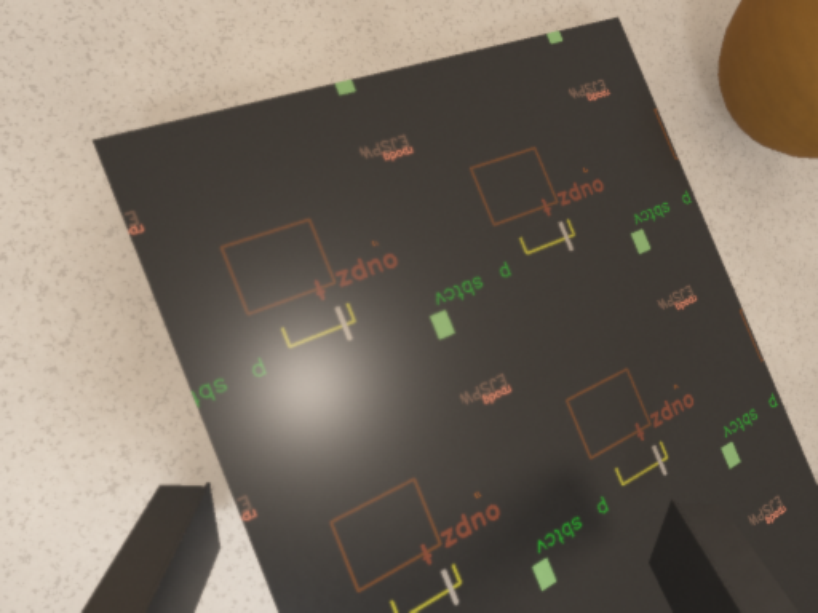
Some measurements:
How far does the spot at pixel (377, 190) sit from the gripper fingertips?
A: 7.6 cm
B: 61.7 cm
C: 30.7 cm
D: 15.2 cm
A
In this picture, the spot at pixel (515, 174) is left of the gripper or right?
A: right
B: left
A
How far must the jaws travel forward to reach the level of the spot at pixel (515, 174)?
A: 5.3 cm
B: 9.5 cm
C: 16.9 cm
D: 30.1 cm
A
In your own frame, how far and which ways do you need to move to touch the book?
A: right: 0.7 cm, down: 3.1 cm, forward: 2.7 cm
B: right: 0.7 cm, up: 3.1 cm, forward: 2.7 cm
B
Give me the in-plane correction for aiming the gripper at the spot at pixel (588, 318).
A: left: 4.0 cm, down: 3.0 cm
B: right: 4.0 cm, up: 3.0 cm
C: right: 4.0 cm, down: 3.0 cm
D: left: 4.0 cm, up: 3.0 cm
B
